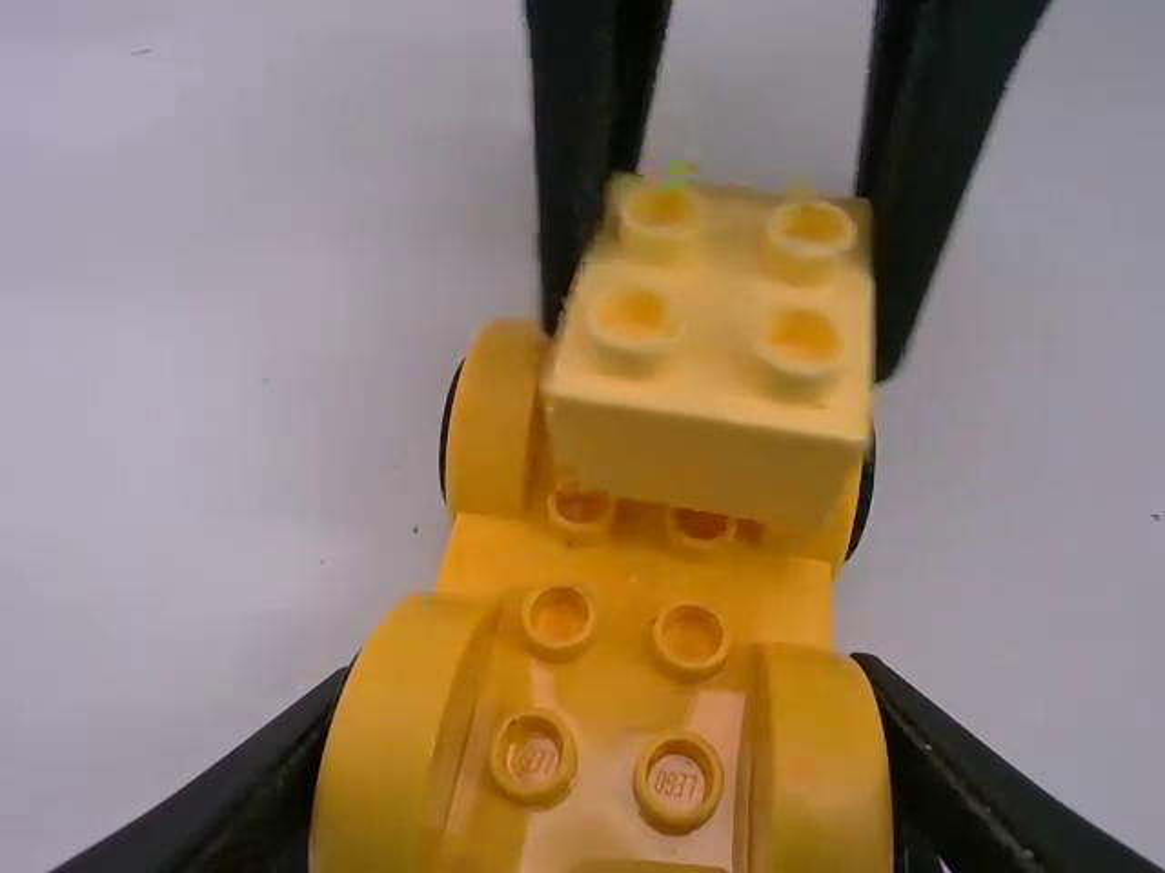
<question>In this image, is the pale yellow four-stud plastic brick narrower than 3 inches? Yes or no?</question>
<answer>Yes.</answer>
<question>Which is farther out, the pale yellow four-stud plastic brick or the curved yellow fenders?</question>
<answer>The curved yellow fenders.</answer>
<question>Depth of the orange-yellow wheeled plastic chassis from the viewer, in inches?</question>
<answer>3.6 inches.</answer>
